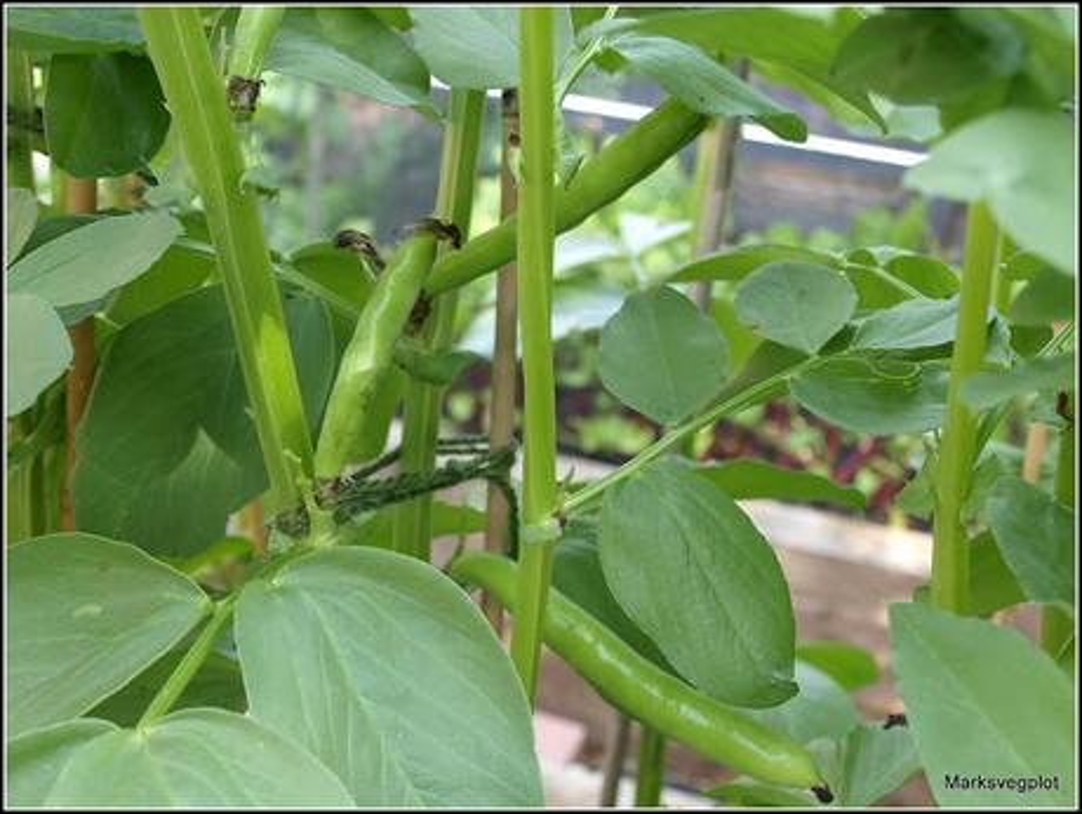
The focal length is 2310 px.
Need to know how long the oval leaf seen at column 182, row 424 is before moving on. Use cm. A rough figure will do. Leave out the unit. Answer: 12
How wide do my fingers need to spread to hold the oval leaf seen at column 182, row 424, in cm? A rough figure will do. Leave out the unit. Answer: 8
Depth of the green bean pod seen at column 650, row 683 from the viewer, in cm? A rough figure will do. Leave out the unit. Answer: 81
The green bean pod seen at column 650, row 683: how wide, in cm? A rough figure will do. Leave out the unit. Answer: 2
